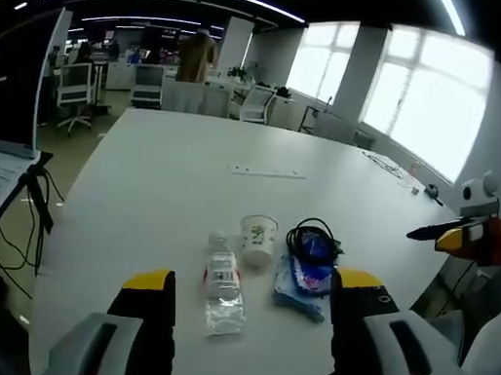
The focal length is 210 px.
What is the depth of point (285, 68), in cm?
456.5
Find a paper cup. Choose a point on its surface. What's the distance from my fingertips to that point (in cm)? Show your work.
Where the fingertips would meet: at (250, 261), depth ~ 12.4 cm
Paper cup: at (259, 228), depth ~ 36.2 cm
Ahead = object depth - fingertip depth = 36.2 - 12.4 = 23.8 cm
Right of the fingertips ~ 1.3 cm
Down from the fingertips ~ 3.2 cm
Total distance = sqrt(ahead**2 + right**2 + down**2) = sqrt(23.8**2 + 1.3**2 + 3.2**2) = 24.0 cm
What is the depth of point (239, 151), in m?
0.785
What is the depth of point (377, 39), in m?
2.202
